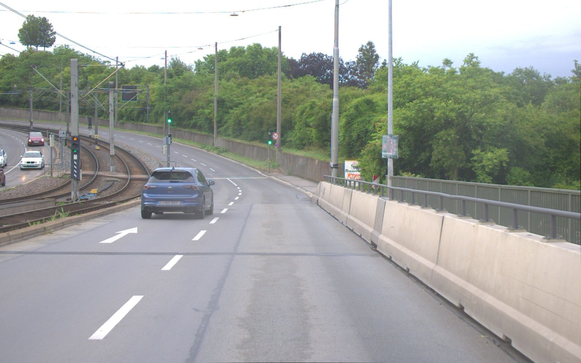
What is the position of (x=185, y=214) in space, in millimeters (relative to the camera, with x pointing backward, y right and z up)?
(-29790, -2971, -1042)

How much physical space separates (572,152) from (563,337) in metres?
42.8

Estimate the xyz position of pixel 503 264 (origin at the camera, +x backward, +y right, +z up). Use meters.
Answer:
(-9.58, 1.99, -0.80)

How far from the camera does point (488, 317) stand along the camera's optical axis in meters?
9.60

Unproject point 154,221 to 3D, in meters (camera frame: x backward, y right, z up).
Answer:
(-26.48, -3.42, -1.10)

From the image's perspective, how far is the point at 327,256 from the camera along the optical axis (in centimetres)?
1709

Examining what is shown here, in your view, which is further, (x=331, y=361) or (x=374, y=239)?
(x=374, y=239)

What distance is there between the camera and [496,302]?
376 inches

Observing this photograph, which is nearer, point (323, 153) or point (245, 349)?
point (245, 349)

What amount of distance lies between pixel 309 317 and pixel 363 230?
43.1ft

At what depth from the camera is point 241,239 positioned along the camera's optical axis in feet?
66.6

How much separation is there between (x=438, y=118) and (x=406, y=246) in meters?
28.9

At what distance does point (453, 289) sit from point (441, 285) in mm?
846

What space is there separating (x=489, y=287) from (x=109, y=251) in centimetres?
903

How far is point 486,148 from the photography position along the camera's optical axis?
42.8 metres

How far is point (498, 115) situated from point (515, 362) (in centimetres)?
3657

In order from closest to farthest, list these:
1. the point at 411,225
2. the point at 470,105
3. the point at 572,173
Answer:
the point at 411,225 → the point at 470,105 → the point at 572,173

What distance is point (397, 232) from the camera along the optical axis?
680 inches

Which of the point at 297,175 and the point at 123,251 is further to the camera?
the point at 297,175

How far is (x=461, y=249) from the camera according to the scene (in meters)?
11.6

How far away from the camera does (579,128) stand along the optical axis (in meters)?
48.6

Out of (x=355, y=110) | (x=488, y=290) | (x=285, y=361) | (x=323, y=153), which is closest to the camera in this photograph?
(x=285, y=361)

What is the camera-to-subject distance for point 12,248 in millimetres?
18129
